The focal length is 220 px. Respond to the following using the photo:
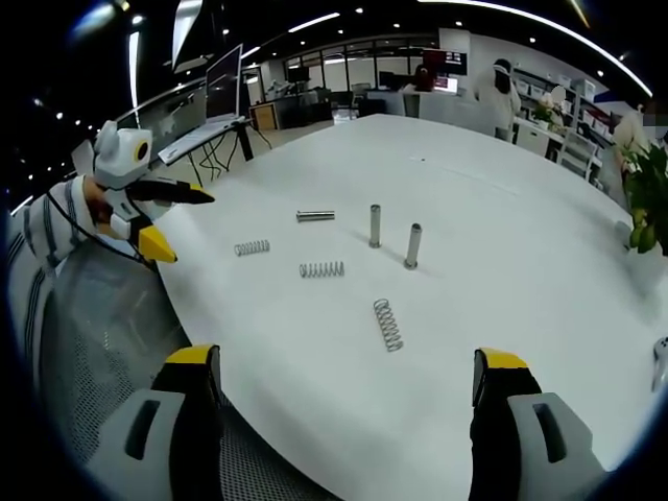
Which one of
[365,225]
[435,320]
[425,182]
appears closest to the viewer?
[435,320]

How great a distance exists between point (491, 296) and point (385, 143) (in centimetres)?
56.1

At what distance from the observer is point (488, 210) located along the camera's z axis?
1.090 feet

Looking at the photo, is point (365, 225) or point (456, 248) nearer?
point (456, 248)

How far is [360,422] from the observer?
14.4 cm

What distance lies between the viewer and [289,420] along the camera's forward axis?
0.15 m

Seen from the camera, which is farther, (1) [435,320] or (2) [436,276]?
(2) [436,276]

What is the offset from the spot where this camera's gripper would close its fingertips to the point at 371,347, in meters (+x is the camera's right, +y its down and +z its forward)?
(0.023, 0.024, 0.069)

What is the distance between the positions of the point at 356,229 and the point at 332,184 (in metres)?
0.16

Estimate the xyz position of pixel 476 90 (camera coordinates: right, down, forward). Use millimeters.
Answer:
(1487, -1831, 1594)

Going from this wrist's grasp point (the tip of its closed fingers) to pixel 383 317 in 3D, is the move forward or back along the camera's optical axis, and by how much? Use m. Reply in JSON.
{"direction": "forward", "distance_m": 0.088}

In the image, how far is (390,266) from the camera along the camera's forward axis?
262 mm

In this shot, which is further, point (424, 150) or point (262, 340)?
point (424, 150)

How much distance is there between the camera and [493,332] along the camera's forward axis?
7.21 inches

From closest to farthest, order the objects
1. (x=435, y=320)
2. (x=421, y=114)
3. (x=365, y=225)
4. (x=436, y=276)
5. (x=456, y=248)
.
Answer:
1. (x=435, y=320)
2. (x=436, y=276)
3. (x=456, y=248)
4. (x=365, y=225)
5. (x=421, y=114)

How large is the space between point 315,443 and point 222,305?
0.623 feet

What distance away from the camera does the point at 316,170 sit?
1.611 ft

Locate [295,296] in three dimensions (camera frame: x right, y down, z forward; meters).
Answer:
(-0.052, 0.047, 0.243)

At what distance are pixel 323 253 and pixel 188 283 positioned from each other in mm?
210

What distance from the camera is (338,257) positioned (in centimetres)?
28.2

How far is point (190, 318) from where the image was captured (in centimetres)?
22.7

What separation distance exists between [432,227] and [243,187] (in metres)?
0.42

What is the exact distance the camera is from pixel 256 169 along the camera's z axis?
0.55 m

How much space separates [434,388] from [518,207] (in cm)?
39.4

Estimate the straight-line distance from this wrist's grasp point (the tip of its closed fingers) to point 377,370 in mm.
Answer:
71

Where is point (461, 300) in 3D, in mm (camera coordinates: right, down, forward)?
(133, 50, 218)

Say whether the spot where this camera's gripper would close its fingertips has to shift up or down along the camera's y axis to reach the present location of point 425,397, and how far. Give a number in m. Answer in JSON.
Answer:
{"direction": "down", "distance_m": 0.060}
